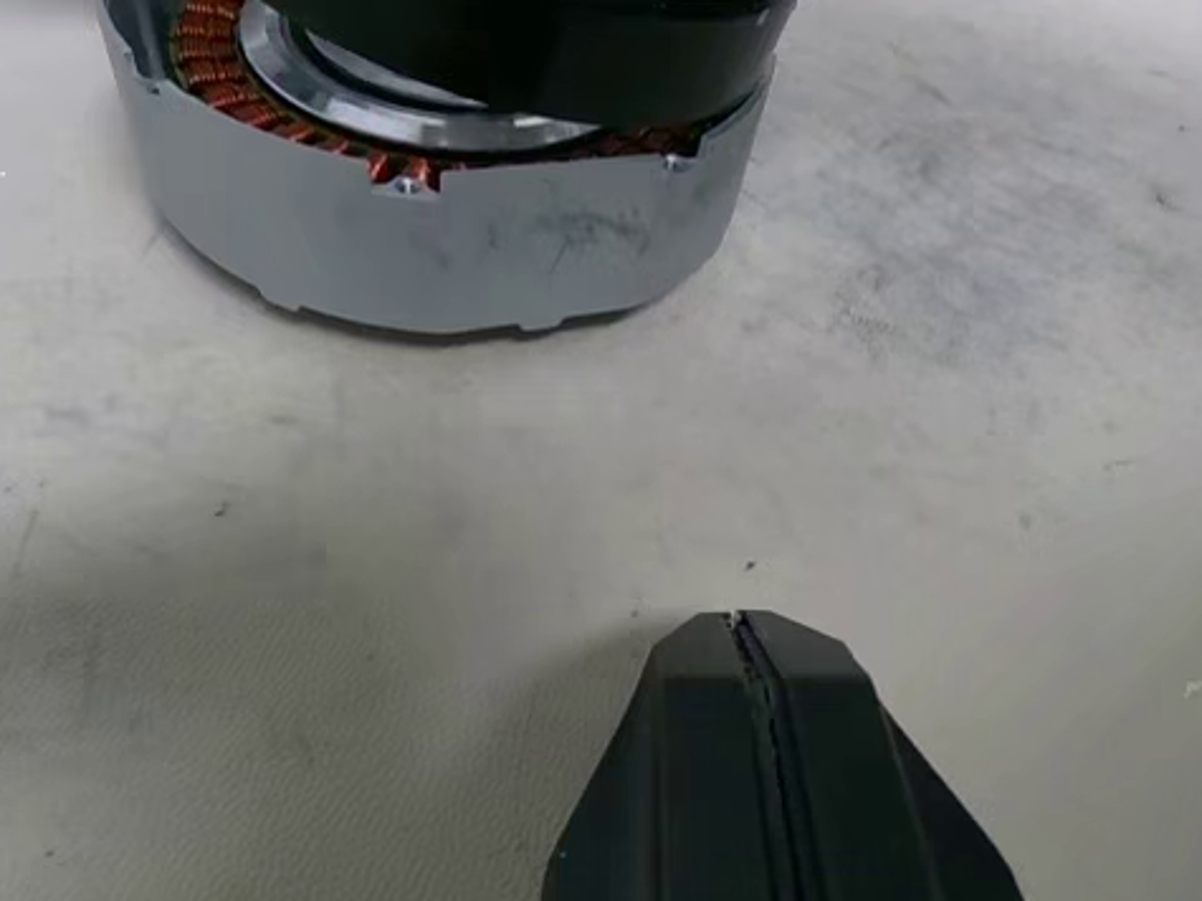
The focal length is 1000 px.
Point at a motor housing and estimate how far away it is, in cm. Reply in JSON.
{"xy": [423, 229], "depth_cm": 11.3}
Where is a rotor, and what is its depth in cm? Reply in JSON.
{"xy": [550, 39], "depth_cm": 10.1}
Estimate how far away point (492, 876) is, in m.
0.092
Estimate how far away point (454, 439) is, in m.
0.122
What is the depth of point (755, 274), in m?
0.151
